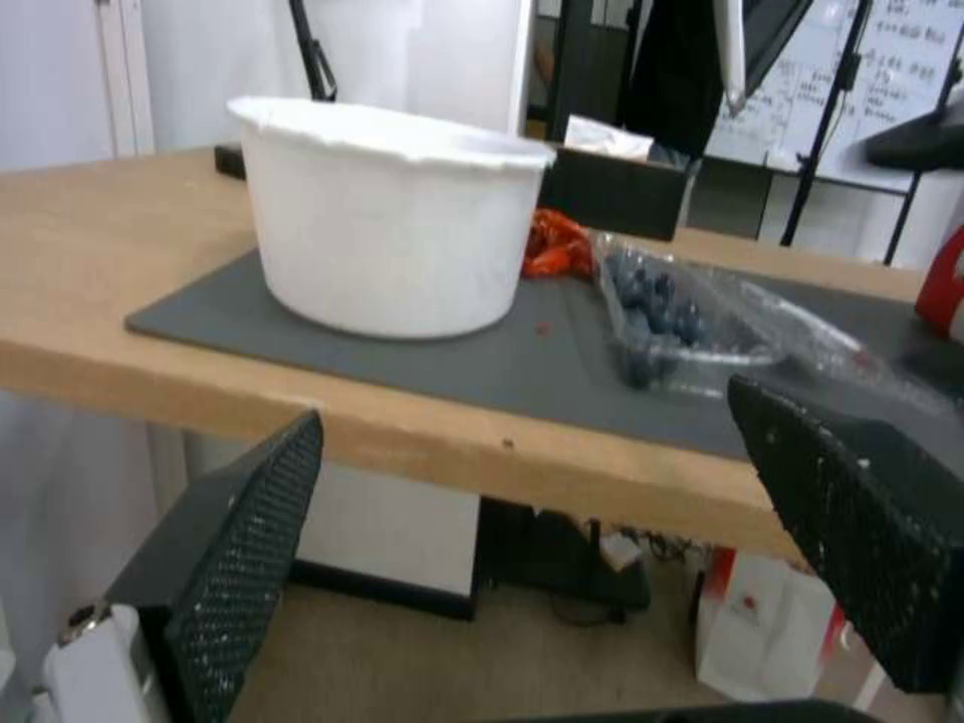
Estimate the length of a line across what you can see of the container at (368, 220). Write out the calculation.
Real size: about 17.8 cm
Endpoints: (251, 198), (523, 250)
Apparent size = sqrt((523 - 251)^2 + (250 - 198)^2) = 277 px
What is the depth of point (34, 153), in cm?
63.7
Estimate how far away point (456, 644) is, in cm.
108.9
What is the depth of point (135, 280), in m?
0.333
